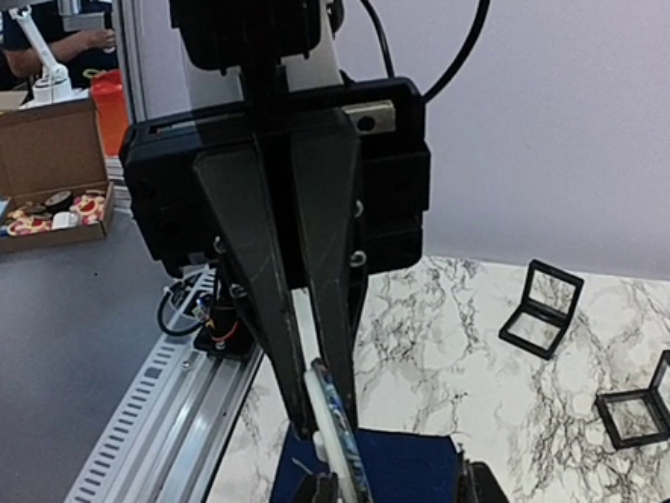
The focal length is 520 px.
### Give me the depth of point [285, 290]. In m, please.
0.130 m

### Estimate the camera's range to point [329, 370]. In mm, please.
119 mm

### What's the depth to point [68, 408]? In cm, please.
50.2 cm

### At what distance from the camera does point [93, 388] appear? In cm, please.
52.7 cm

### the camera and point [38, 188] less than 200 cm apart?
Yes

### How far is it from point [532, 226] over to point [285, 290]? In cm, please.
68.3 cm

